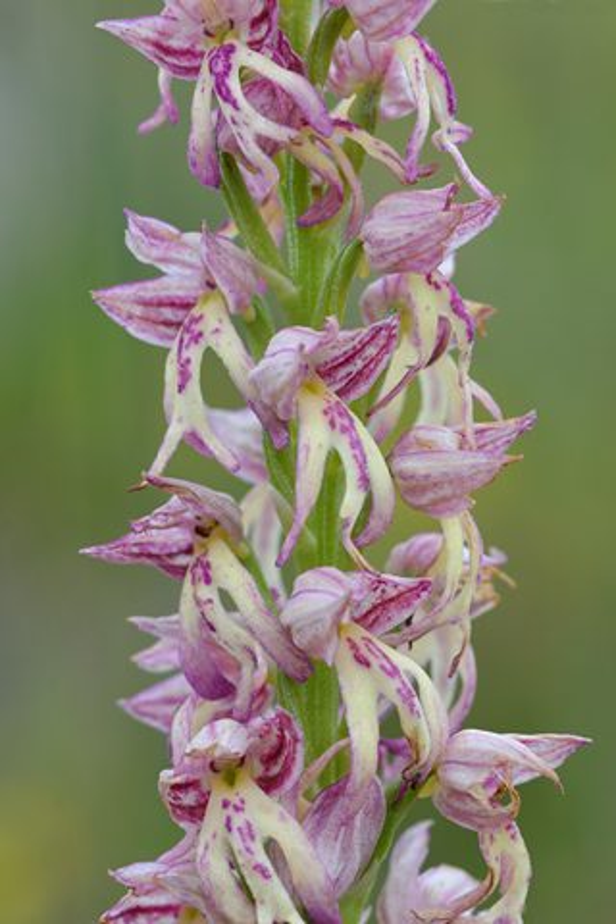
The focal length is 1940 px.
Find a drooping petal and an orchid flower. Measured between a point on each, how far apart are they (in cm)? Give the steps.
Drooping petal: pixel (399, 690), depth: about 16.3 cm
Orchid flower: pixel (368, 663), depth: about 16.4 cm
Difference in the image plane: about 0.3 cm
Depth difference = 16.4 - 16.3 = 0.1 cm
Straight-line distance = sqrt(difference in the image plane^2 + depth difference^2) = sqrt(0.3^2 + 0.1^2) = 0.3 cm
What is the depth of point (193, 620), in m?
0.168
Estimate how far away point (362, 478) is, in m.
0.164
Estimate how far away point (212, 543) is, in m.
0.175
